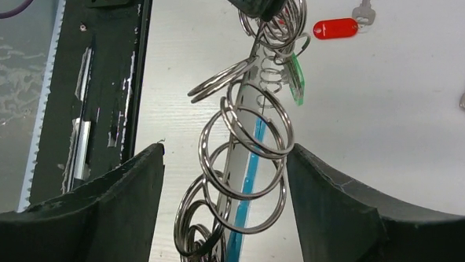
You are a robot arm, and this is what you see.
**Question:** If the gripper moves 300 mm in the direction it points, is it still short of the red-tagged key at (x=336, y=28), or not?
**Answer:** no

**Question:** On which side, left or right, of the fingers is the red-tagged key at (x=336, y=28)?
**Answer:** right

